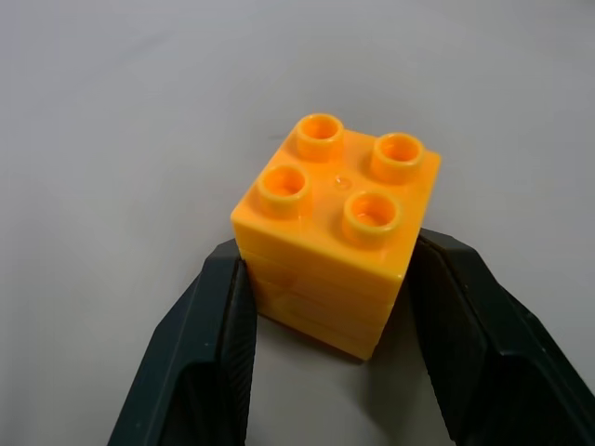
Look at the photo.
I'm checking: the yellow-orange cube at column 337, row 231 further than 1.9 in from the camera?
Yes
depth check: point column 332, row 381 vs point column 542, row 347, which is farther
I think point column 332, row 381.
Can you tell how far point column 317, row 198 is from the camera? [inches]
Somewhere near 3.0 in.
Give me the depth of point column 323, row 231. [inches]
Estimated at 2.8 in.
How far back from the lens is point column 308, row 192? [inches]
Around 2.8 in.
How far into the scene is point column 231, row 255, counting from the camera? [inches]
Roughly 3.2 in.
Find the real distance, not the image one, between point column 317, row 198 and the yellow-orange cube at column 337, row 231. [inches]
Straight line: 0.4 in.
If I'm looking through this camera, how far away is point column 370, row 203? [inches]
2.9 in.
